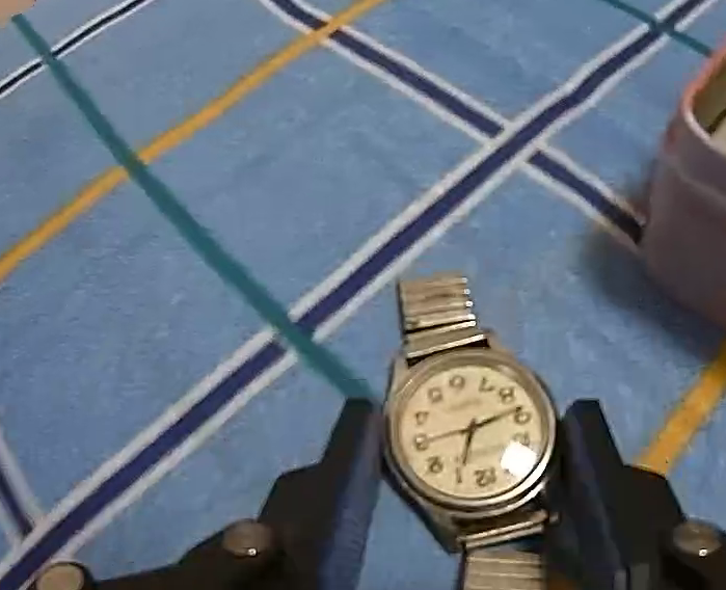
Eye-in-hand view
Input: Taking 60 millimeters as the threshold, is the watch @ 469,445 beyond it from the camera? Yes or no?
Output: Yes
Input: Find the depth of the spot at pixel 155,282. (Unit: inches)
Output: I'd say 6.1 inches.
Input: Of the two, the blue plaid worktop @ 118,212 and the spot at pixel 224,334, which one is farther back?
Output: The farther one is the blue plaid worktop @ 118,212.
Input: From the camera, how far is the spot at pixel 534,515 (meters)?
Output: Estimated at 0.112 meters.
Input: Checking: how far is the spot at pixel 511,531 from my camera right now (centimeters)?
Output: Somewhere near 11.1 centimeters.
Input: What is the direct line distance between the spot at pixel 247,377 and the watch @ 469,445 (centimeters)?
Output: Around 5.1 centimeters, point to point.
